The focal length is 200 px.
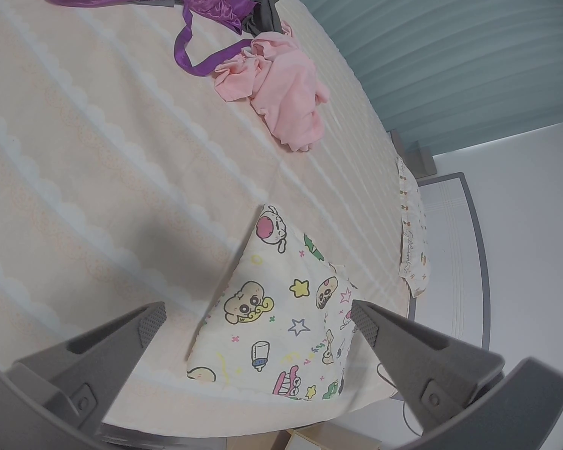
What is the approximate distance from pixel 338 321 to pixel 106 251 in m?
0.308

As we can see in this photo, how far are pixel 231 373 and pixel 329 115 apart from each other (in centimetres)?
56.4

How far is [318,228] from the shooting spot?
347 millimetres

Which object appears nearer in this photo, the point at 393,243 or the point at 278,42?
the point at 278,42

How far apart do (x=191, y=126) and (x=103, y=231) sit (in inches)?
5.74

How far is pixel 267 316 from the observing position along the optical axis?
19.2 cm

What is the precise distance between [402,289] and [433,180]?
1.022 m

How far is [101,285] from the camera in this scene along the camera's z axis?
4.52 inches

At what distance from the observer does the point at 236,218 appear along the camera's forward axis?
22.4 centimetres

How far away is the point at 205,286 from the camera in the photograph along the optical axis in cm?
18.5

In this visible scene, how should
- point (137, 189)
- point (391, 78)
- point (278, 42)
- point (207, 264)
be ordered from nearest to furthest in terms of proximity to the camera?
point (137, 189) < point (207, 264) < point (278, 42) < point (391, 78)

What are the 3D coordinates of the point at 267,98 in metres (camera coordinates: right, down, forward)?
(-0.017, -0.183, 0.251)

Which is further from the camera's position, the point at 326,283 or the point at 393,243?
the point at 393,243

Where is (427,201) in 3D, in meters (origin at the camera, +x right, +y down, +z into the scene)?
(1.075, -0.155, 1.272)

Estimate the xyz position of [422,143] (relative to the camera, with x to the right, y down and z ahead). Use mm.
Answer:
(1273, -686, 1467)

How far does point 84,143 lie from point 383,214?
31.67 inches

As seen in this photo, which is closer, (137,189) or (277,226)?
(137,189)

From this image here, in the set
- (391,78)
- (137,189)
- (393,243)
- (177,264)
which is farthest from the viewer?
(391,78)

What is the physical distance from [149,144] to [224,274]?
0.514ft

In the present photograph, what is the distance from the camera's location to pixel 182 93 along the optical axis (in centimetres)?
18.4

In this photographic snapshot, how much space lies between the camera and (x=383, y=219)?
690mm

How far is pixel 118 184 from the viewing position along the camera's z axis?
0.434ft

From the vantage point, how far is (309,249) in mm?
242
